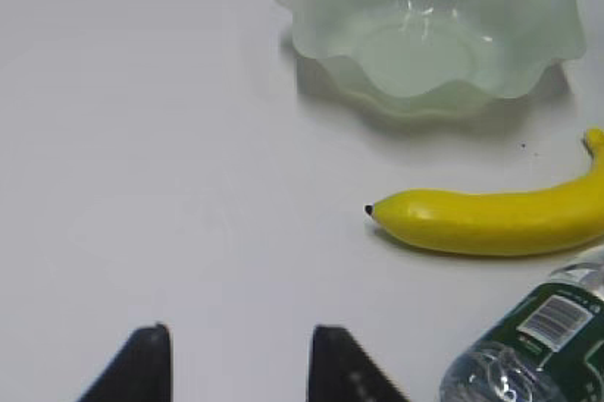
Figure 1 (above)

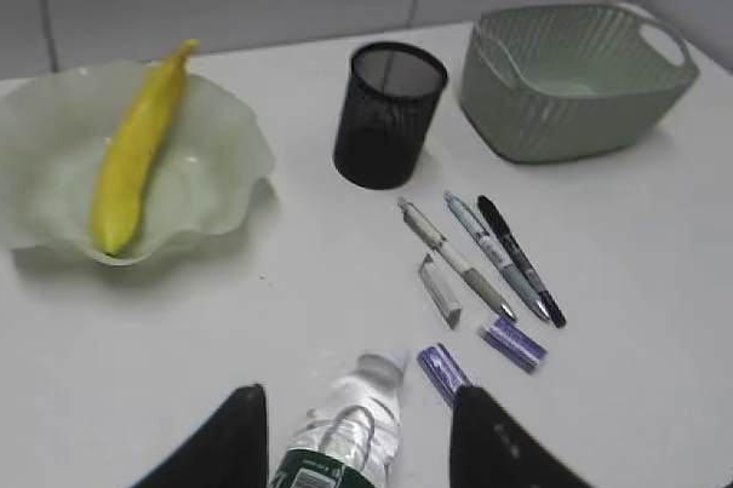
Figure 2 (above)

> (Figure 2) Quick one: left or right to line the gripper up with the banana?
Left.
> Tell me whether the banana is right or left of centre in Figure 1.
Right.
